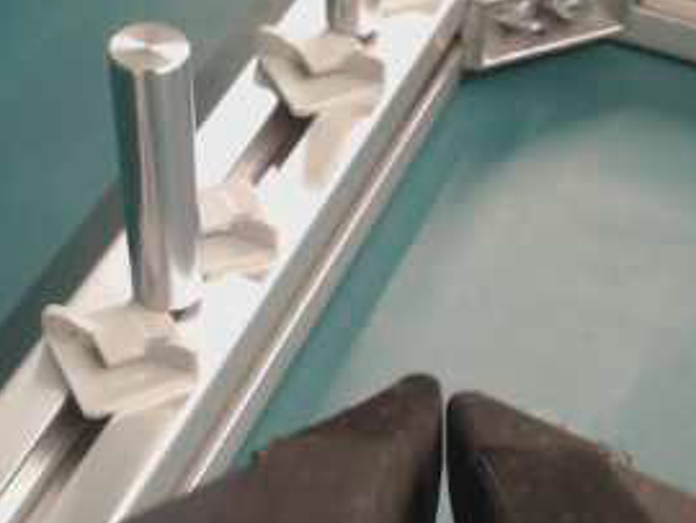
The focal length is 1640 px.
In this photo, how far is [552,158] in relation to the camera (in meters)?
0.35

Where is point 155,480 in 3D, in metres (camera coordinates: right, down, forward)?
(-0.030, 0.034, 0.255)

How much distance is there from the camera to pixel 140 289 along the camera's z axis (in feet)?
0.89

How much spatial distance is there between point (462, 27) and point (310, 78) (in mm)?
56

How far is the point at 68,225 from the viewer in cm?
33.4

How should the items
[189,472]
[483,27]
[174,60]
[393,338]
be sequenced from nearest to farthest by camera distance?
1. [174,60]
2. [189,472]
3. [393,338]
4. [483,27]

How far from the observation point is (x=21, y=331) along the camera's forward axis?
12.28 inches

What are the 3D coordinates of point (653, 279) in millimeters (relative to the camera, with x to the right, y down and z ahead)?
(61, 4, 327)

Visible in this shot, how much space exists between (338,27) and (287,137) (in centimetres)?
2.8

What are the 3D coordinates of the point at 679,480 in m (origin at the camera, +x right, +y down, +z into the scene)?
(0.059, 0.039, 0.289)

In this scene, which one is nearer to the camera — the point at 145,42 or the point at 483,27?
the point at 145,42

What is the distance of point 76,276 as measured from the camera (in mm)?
323

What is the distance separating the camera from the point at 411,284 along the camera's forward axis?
32.3 cm

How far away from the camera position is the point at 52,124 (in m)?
0.36

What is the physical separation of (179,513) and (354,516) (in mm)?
11

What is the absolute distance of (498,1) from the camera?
1.179 feet

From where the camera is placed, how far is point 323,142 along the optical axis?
30.8 centimetres

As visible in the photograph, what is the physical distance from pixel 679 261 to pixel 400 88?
6.6cm

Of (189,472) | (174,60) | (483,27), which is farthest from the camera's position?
(483,27)

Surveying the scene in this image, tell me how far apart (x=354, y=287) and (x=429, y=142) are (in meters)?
0.05

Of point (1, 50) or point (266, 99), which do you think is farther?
point (1, 50)

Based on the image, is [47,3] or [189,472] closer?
[189,472]
